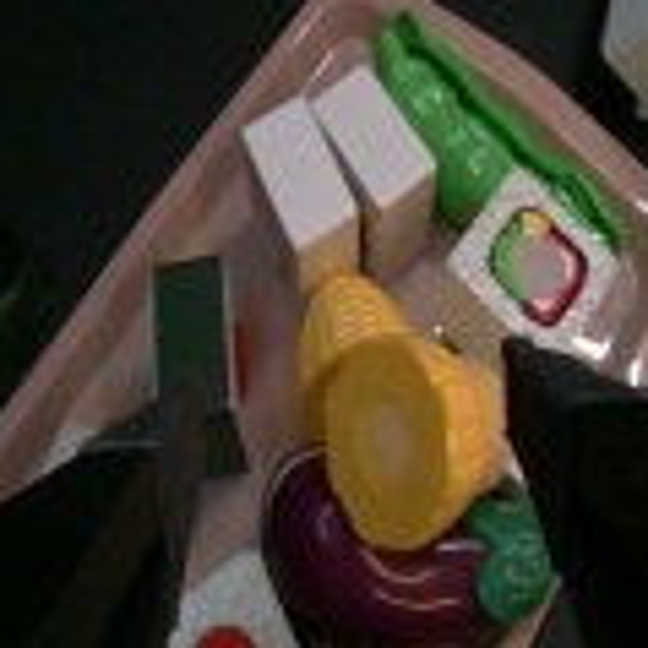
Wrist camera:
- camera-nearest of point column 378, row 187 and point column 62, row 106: Point column 378, row 187.
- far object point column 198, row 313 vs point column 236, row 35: Point column 236, row 35.
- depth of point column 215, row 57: 33cm.
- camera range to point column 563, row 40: 33cm.
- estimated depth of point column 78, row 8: 34cm.
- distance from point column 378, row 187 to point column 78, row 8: 15cm.
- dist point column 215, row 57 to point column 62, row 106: 6cm.
